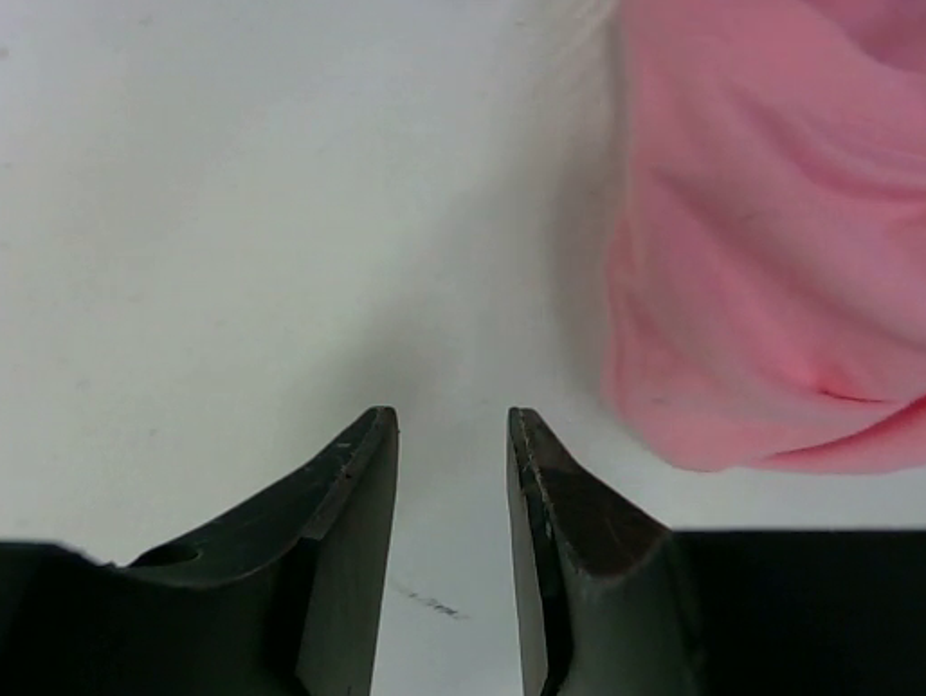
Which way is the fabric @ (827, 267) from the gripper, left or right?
Right
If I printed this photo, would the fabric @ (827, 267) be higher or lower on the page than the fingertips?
Higher
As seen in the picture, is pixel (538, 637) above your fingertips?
No
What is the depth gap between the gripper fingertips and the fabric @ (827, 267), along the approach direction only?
Roughly 0.012 meters
